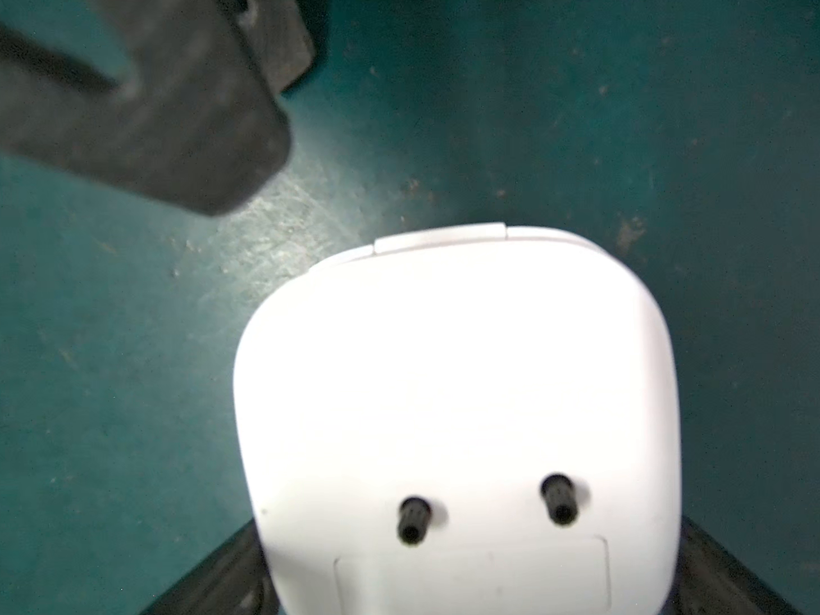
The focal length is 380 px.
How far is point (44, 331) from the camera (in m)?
0.12
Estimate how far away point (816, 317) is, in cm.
11.4
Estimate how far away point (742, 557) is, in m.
0.13
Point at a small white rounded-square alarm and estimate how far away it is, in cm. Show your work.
Location: (455, 392)
Edges: (244, 466), (678, 433)
Size in pixels = sqrt((678 - 244)**2 + (466 - 433)**2) = 435 px
True size ~ 8.5 cm
Distance = focal length * true size / size in pixels = 380 * 8.5 / 435 = 7.4 cm
